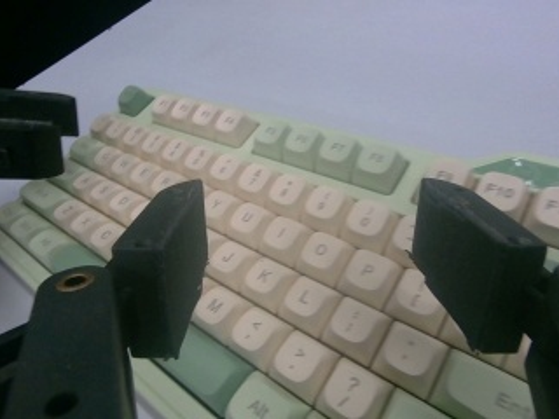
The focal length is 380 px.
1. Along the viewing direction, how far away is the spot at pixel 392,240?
roughly 13.5 cm
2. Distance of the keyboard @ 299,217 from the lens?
roughly 15.8 cm
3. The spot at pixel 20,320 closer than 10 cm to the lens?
no
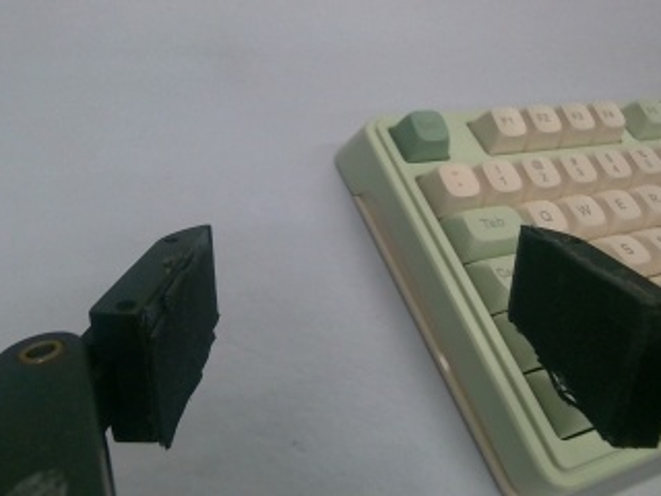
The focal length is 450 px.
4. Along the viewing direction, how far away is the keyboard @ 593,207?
roughly 16.8 cm
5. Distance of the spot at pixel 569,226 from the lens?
roughly 16.2 cm
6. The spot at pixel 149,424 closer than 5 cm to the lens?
no
